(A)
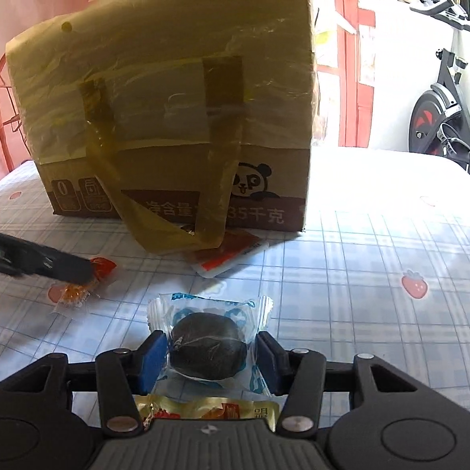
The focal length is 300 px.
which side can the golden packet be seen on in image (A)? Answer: Left
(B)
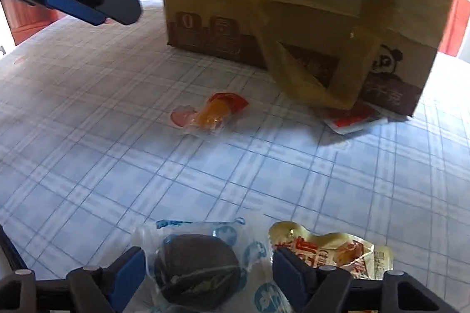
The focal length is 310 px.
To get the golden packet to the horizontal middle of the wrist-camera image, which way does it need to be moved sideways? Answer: Left
